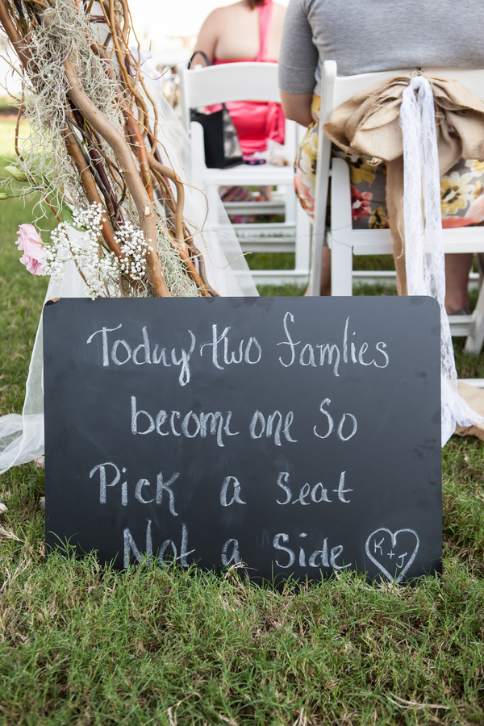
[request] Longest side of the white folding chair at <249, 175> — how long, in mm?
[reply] 809
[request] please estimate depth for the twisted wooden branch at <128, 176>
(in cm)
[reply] 111.2
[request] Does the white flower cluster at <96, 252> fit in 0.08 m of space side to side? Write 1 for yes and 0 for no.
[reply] 0
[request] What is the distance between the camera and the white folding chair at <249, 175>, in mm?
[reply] 2632
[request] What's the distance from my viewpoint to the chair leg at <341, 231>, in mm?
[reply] 1593
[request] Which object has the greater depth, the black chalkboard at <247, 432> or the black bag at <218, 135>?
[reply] black bag
